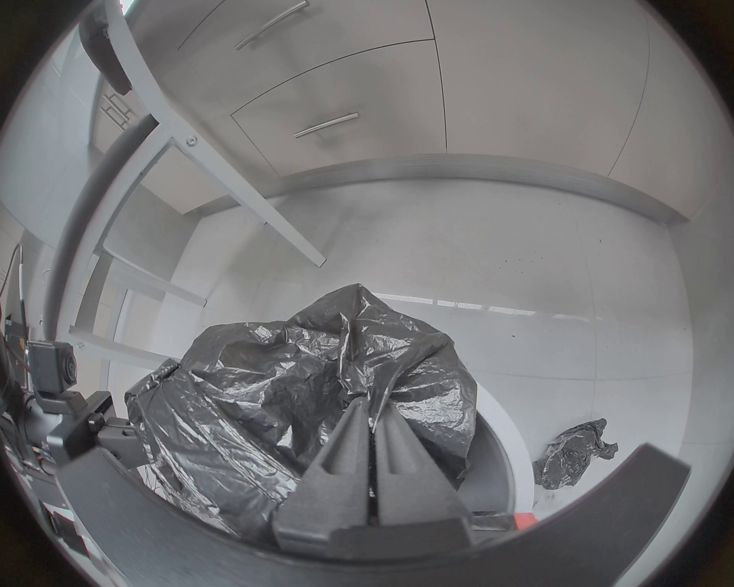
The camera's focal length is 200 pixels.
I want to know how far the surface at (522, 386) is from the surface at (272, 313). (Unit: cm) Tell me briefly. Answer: Measured in 3D, the distance from the surface at (522, 386) to the surface at (272, 313) is 54.9 centimetres.
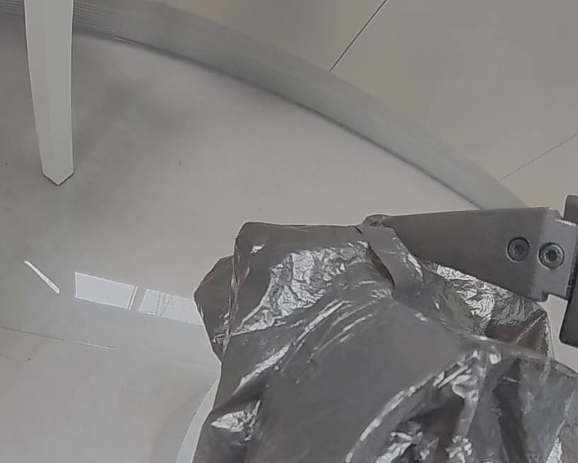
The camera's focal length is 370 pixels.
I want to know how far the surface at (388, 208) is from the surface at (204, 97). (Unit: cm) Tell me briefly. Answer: Measured in 3D, the distance from the surface at (388, 208) to the surface at (204, 97) is 34.2 centimetres.
